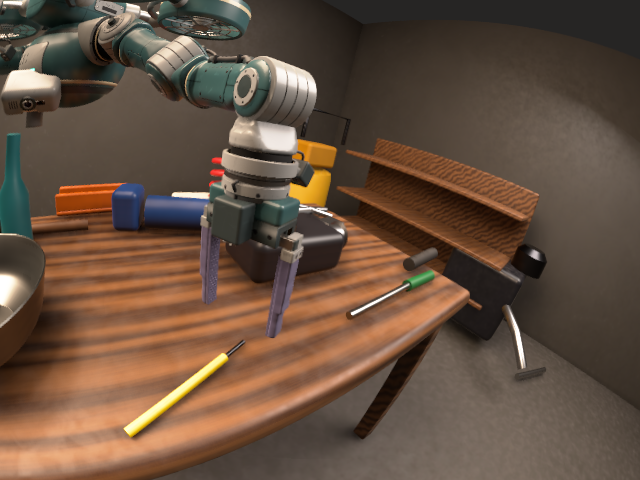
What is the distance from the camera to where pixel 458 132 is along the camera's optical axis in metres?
2.217

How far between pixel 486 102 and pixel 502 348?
2048 millimetres

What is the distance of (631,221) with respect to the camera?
1.137 metres

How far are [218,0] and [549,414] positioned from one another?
235.1 cm

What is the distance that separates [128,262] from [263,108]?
1.414 ft

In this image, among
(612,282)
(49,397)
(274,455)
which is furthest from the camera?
(612,282)

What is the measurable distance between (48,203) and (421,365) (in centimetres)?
310.7

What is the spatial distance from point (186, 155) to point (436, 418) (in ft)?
9.038

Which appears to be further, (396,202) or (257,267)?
(396,202)

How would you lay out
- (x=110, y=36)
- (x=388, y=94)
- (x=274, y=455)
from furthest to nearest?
(x=388, y=94) → (x=274, y=455) → (x=110, y=36)

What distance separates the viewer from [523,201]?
153.7cm

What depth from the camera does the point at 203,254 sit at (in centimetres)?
28.7

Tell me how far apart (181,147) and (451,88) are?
2599 mm

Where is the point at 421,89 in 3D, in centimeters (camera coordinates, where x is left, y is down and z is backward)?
(-102.9, -152.6, -241.9)

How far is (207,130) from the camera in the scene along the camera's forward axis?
7.732 feet

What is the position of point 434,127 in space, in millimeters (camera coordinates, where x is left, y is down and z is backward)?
(-1106, -1086, -2391)

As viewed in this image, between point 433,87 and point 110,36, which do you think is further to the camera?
point 433,87

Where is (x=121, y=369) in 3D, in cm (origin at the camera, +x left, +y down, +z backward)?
(23.8, 15.5, -25.0)

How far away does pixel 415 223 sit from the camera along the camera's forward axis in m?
1.815

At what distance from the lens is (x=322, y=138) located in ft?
10.752

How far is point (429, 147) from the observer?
2465 millimetres

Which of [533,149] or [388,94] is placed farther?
[388,94]

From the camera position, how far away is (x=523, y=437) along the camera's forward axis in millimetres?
921
